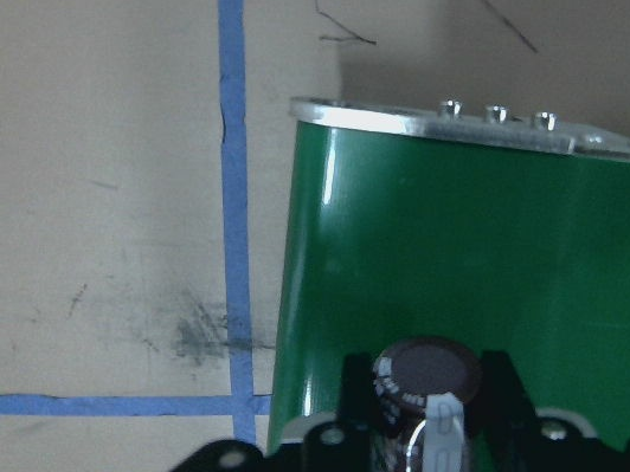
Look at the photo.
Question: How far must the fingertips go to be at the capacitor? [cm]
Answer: 2.6 cm

